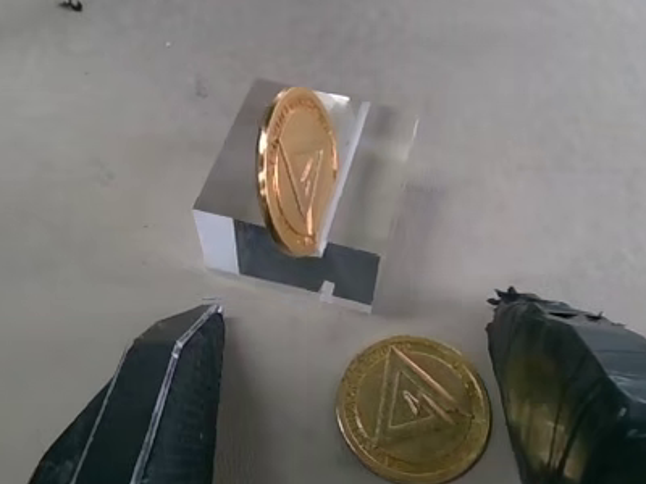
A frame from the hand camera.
Looking from the camera, how much further away is pixel [430, 107] than pixel [184, 404]? 5.4 cm farther.
Any idea how far pixel [184, 404] is from pixel [411, 465]? My estimate is 3.4 cm.
is pixel [244, 94] more distant from the lens than pixel [456, 391]
Reply YES or NO. YES.
Which has the larger depth value, pixel [411, 465] or pixel [645, 197]? Pixel [645, 197] is further away.
